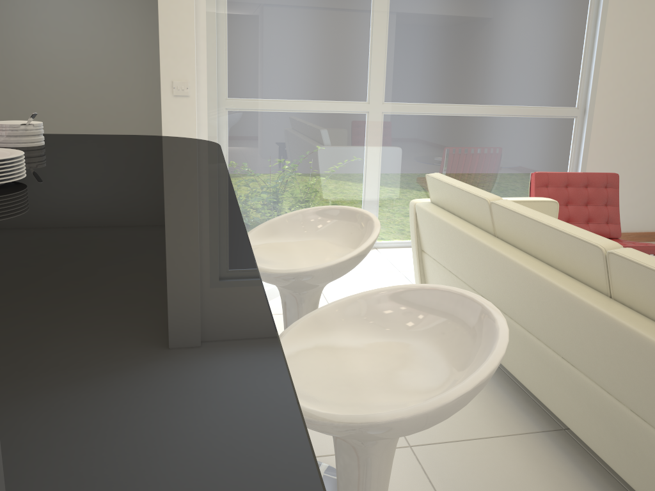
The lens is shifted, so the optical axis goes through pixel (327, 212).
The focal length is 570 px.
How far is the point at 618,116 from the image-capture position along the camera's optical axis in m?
5.20

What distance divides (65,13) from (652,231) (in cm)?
765

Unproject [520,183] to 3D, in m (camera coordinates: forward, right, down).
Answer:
(5.21, 1.78, -0.26)

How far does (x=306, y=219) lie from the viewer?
1.93 m

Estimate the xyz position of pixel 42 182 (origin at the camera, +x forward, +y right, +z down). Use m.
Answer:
(1.07, -0.54, -0.06)

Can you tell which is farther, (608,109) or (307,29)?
(608,109)

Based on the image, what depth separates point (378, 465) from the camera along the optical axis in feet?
3.40

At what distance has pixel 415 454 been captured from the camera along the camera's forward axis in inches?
87.8

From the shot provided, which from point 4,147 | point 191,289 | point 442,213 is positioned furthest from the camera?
point 442,213

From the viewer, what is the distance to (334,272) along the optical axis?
1575mm

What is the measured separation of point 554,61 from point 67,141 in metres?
4.45

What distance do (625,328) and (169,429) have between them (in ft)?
5.60

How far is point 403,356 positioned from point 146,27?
25.9 ft

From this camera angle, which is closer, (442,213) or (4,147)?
(4,147)

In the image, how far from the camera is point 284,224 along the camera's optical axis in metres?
1.92

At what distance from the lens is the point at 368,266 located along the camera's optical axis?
451cm

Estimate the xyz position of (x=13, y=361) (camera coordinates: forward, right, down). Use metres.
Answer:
(0.40, -0.22, 0.11)

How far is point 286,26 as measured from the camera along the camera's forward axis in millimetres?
4458

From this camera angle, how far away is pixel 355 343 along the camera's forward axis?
1167 mm

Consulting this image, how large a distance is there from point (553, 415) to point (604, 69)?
3659 mm

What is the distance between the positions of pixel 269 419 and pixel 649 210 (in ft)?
19.9

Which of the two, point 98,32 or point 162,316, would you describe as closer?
point 162,316

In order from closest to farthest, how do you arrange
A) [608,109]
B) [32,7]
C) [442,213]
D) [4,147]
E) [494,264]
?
1. [4,147]
2. [494,264]
3. [442,213]
4. [608,109]
5. [32,7]
